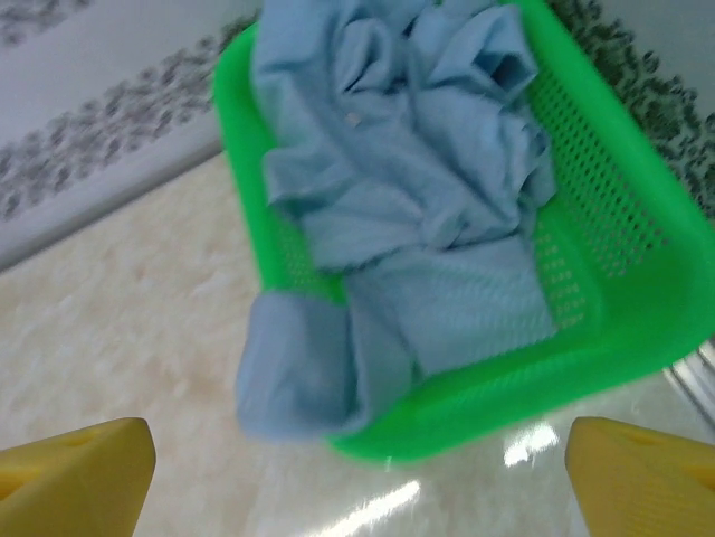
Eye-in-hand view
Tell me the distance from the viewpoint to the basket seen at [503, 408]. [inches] Looks like 9.9 in.
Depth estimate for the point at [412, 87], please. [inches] Roughly 14.0 in from the viewpoint.
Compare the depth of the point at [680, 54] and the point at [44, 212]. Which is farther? The point at [44, 212], by depth.
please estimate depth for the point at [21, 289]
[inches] Roughly 18.4 in.
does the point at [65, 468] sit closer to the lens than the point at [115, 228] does yes
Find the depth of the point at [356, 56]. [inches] 13.0 in.
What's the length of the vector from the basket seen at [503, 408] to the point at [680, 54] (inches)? Roughly 9.4 in in a straight line.
